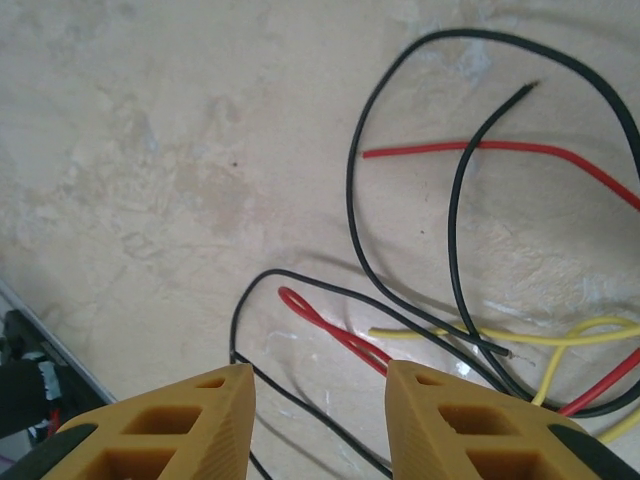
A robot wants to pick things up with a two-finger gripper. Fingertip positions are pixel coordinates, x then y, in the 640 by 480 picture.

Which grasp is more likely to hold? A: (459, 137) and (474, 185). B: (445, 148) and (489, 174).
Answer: B

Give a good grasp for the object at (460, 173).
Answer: [[441, 143], [500, 168]]

